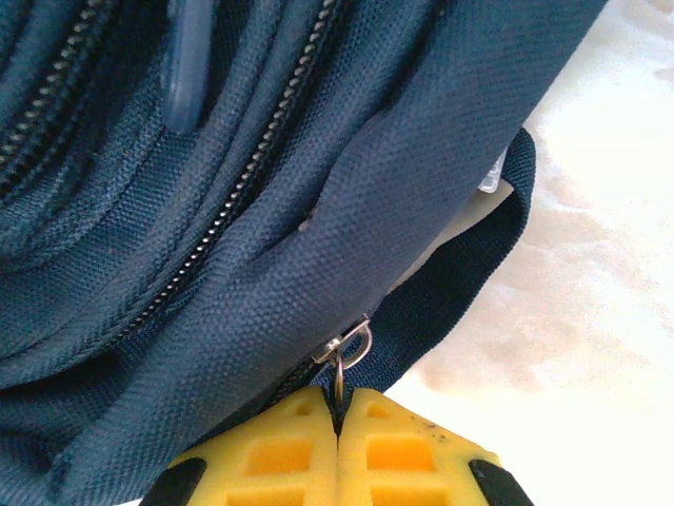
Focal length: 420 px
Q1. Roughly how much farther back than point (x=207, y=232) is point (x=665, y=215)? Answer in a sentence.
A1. It's 3 centimeters farther away.

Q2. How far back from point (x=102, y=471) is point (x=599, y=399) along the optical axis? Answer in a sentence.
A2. Point (x=599, y=399) is farther by 5 centimeters.

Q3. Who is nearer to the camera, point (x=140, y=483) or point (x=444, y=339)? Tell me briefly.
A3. Point (x=140, y=483), by the look of it.

